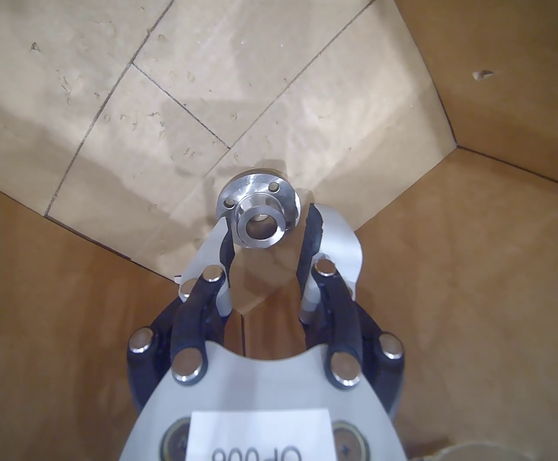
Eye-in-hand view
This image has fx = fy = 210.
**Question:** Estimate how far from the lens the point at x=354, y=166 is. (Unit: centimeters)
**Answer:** 13.6 cm.

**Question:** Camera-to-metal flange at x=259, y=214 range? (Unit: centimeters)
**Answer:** 13.6 cm.

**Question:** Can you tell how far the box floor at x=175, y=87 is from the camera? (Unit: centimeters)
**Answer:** 10.3 cm.

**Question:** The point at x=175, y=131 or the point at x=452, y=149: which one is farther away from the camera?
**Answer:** The point at x=452, y=149.

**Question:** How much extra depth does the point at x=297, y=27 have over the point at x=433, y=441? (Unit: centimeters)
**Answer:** 2.2 cm.

